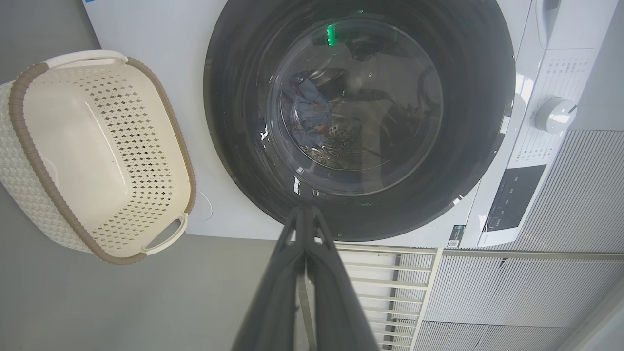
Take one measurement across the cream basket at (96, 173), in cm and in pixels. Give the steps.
Real size ≈ 27.7 cm
Opposite edges: (56, 57), (127, 263)
Apparent size = √((127 − 56)² + (263 − 57)²) = 218 px
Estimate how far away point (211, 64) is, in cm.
34.6
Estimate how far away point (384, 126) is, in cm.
41.4
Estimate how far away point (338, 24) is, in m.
0.341
